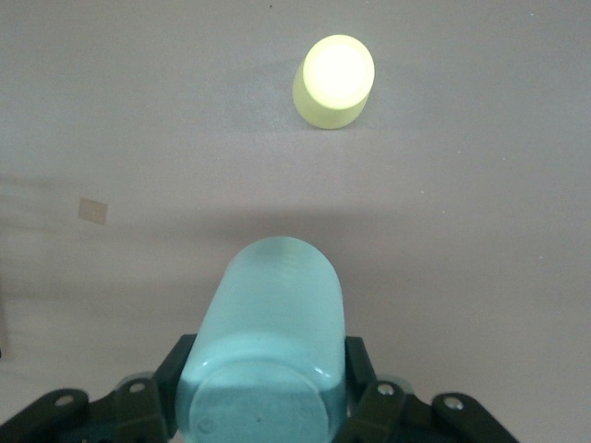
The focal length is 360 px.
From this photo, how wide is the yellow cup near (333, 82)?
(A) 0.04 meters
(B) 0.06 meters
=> B
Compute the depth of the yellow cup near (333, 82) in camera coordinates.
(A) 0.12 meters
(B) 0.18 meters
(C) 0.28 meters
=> C
